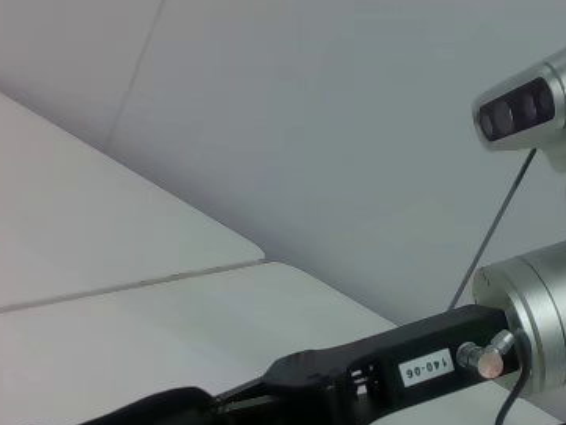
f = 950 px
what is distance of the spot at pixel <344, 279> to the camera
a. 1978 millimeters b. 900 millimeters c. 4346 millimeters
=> b. 900 millimeters
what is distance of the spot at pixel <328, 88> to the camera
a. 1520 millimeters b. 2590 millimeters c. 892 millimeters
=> c. 892 millimeters
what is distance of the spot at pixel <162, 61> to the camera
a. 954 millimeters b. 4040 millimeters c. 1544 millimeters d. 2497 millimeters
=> a. 954 millimeters
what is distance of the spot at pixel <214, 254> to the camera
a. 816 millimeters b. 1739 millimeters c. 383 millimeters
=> a. 816 millimeters
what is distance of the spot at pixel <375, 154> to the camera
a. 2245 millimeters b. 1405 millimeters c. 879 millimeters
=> c. 879 millimeters
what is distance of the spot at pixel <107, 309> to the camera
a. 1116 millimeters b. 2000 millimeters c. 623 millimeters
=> c. 623 millimeters
